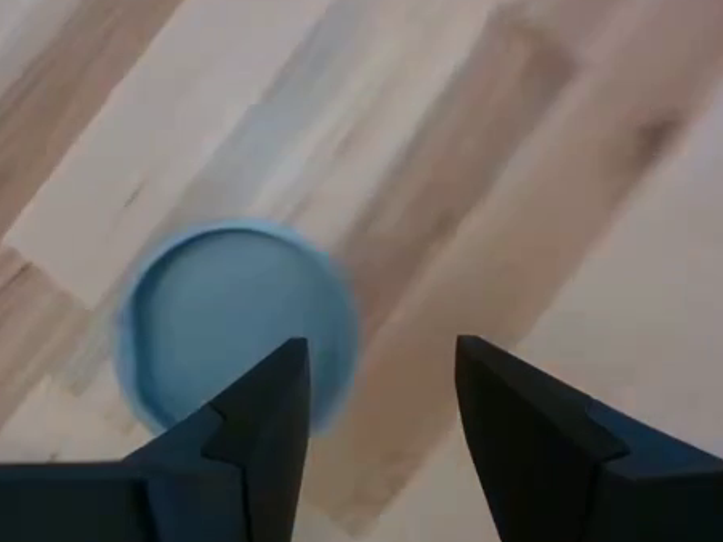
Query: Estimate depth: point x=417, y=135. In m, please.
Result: 0.191
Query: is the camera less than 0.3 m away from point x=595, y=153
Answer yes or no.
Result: Yes.
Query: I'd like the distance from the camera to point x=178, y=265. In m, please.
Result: 0.189
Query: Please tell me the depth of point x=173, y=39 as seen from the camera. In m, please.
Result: 0.186
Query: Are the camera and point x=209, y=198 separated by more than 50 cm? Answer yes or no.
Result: No.
